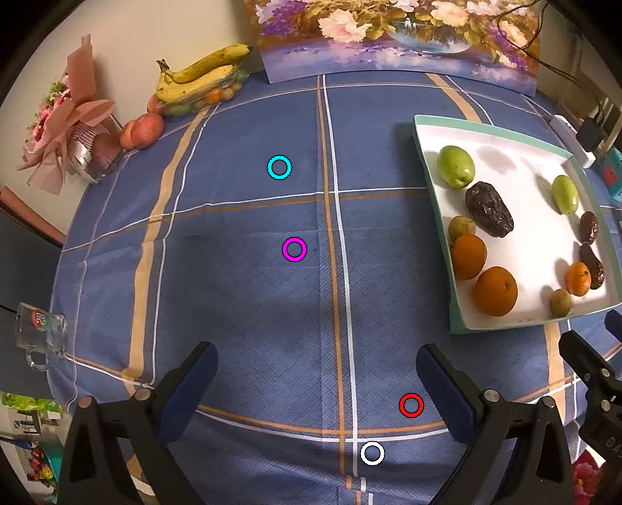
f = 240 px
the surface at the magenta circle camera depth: 21 centimeters.
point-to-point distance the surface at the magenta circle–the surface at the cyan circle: 11 centimeters.
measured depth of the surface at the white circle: 14 centimeters.
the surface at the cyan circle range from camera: 25 centimeters.
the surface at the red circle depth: 15 centimeters.
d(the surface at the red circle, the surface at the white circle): 5 centimeters.
